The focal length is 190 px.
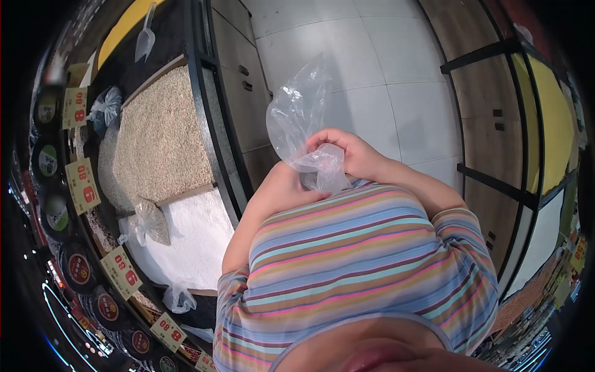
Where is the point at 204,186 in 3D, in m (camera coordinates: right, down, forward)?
(-0.278, -0.017, 0.503)

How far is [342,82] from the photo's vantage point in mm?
1100

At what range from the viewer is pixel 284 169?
0.988ft

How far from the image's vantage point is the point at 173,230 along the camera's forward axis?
1.807ft

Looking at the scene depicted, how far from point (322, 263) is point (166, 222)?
601mm

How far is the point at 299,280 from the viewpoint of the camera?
0.19 m

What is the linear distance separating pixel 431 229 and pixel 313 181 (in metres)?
0.20

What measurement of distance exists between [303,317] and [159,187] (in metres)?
0.59

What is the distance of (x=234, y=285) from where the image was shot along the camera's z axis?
0.26m

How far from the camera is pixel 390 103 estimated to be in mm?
1086

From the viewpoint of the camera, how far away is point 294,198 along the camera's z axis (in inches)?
11.86

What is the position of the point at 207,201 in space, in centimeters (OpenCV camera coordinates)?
(-28.5, 2.7, 53.3)

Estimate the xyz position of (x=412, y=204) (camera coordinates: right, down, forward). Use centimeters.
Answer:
(14.9, 1.6, 22.5)

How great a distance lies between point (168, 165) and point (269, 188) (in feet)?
1.29

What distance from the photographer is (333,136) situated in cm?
28.0

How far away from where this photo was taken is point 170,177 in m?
0.49
